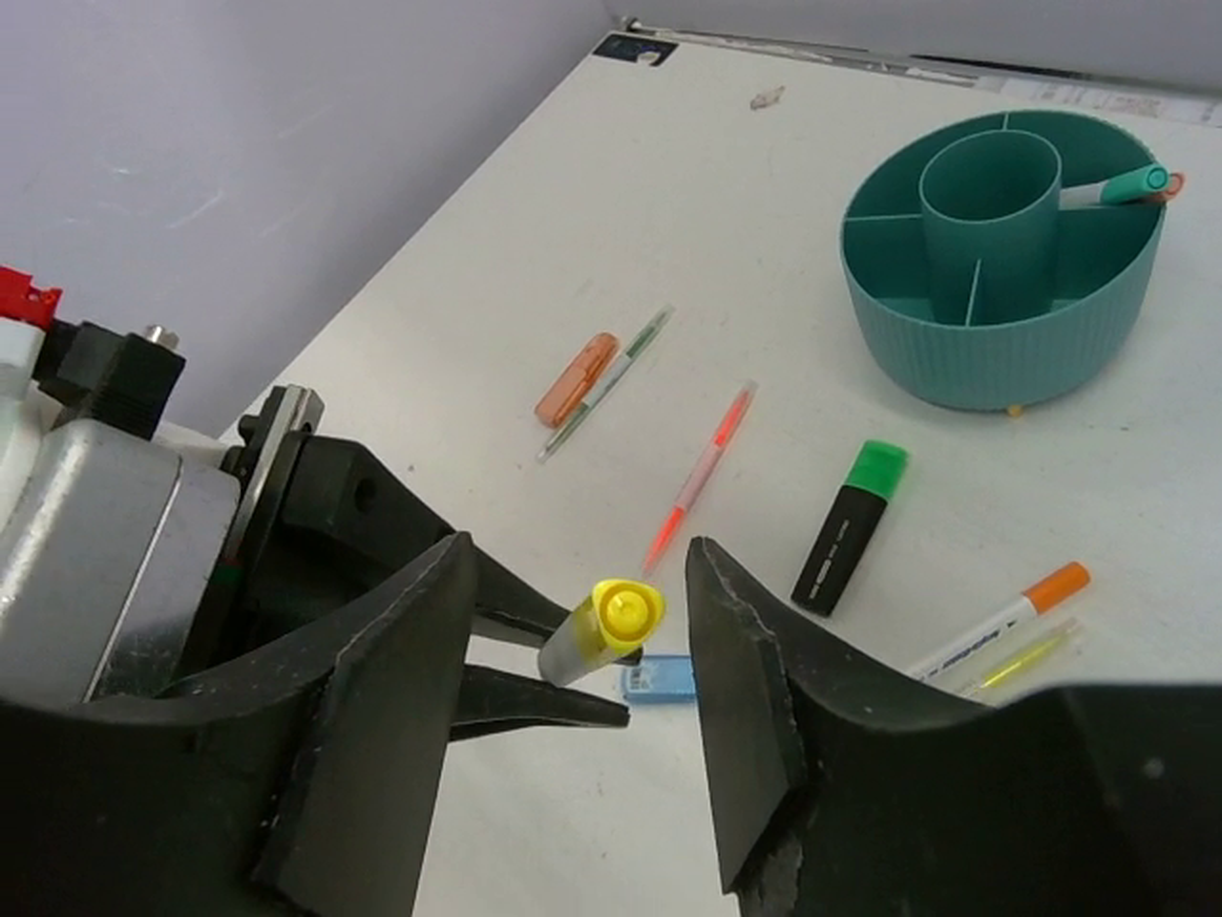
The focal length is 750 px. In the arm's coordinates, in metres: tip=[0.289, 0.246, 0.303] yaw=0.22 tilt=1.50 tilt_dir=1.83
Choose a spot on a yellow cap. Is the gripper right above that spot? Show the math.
Yellow cap: at (625, 616)
Spot straight below the gripper: (834, 806)
Offset right in the image ≈ 0.008 m, ignoring height (the point only appears left of the landing spot because of the viewpoint)
Offset up in the image ≈ -0.013 m, ignoring height (the point only appears above the landing spot because of the viewpoint)
Image right, in the arm's axes = (cos(yaw), sin(yaw)) = (cos(0.22), sin(0.22)) = (0.976, 0.218)
Image up, in the arm's axes = (-sin(yaw), cos(yaw)) = (-0.218, 0.976)
Move = offset right * image right + offset up * image up = 0.008 * (0.976, 0.218) + (-0.013) * (-0.218, 0.976) = (0.011, -0.011) m
Goal = tip + move = (0.289, 0.246) + (0.011, -0.011) = (0.300, 0.235) m
Distance to move = sqrt(0.011^2 + (-0.011)^2) = 0.016 m
Lined up (within 0.02 m)? 0.016 < 0.02, so yes
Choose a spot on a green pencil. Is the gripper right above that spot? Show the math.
Green pencil: at (615, 373)
Spot straight below the gripper: (834, 806)
Offset right in the image ≈ -0.111 m
Offset up in the image ≈ 0.306 m
Image right, in the arm's axes = (cos(yaw), sin(yaw)) = (cos(0.22), sin(0.22)) = (0.976, 0.218)
Image up, in the arm's axes = (-sin(yaw), cos(yaw)) = (-0.218, 0.976)
Move = offset right * image right + offset up * image up = -0.111 * (0.976, 0.218) + 0.306 * (-0.218, 0.976) = (-0.175, 0.274) m
Goal = tip + move = (0.289, 0.246) + (-0.175, 0.274) = (0.114, 0.520) m
Distance to move = sqrt((-0.175)^2 + 0.274^2) = 0.325 m
Lined up (within 0.02 m)? 0.325 >= 0.02, so no
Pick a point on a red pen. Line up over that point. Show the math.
Red pen: at (701, 474)
Spot straight below the gripper: (834, 806)
Offset right in the image ≈ -0.052 m
Offset up in the image ≈ 0.201 m
Image right, in the arm's axes = (cos(yaw), sin(yaw)) = (cos(0.22), sin(0.22)) = (0.976, 0.218)
Image up, in the arm's axes = (-sin(yaw), cos(yaw)) = (-0.218, 0.976)
Move = offset right * image right + offset up * image up = -0.052 * (0.976, 0.218) + 0.201 * (-0.218, 0.976) = (-0.095, 0.185) m
Goal = tip + move = (0.289, 0.246) + (-0.095, 0.185) = (0.194, 0.431) m
Distance to move = sqrt((-0.095)^2 + 0.185^2) = 0.208 m
Lined up already (within 0.02 m)? 0.208 >= 0.02, so no
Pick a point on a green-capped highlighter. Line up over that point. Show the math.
Green-capped highlighter: at (852, 526)
Spot straight below the gripper: (834, 806)
Offset right in the image ≈ 0.034 m
Offset up in the image ≈ 0.139 m
Image right, in the arm's axes = (cos(yaw), sin(yaw)) = (cos(0.22), sin(0.22)) = (0.976, 0.218)
Image up, in the arm's axes = (-sin(yaw), cos(yaw)) = (-0.218, 0.976)
Move = offset right * image right + offset up * image up = 0.034 * (0.976, 0.218) + 0.139 * (-0.218, 0.976) = (0.003, 0.143) m
Goal = tip + move = (0.289, 0.246) + (0.003, 0.143) = (0.292, 0.389) m
Distance to move = sqrt(0.003^2 + 0.143^2) = 0.143 m
Lined up already (within 0.02 m)? 0.143 >= 0.02, so no
